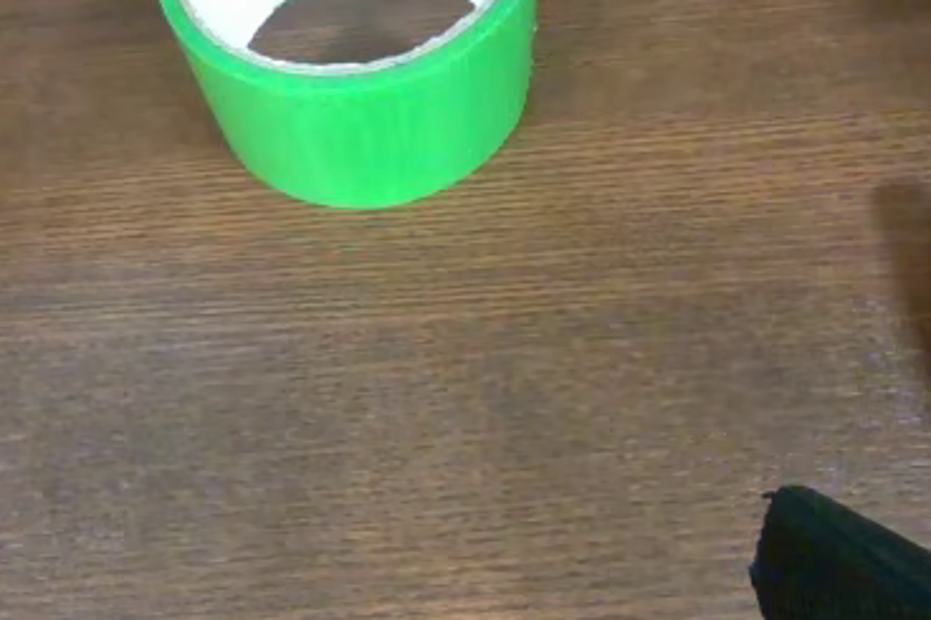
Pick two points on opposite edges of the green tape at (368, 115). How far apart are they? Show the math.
Real size ≈ 8.2 cm
Opposite edges: (163, 11), (535, 11)
Apparent size = 535 - 163 = 372 px
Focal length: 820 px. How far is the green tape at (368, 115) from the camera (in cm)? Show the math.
Depth = focal length · real size / apparent size = 820 · 8.2 / 372 = 18.1 cm
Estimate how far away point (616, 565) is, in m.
0.167
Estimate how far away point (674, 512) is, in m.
0.170
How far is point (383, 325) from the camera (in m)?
0.196
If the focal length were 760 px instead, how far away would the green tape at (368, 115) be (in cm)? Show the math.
Depth = focal length · real size / apparent size = 760 · 8.2 / 372 = 16.8 cm
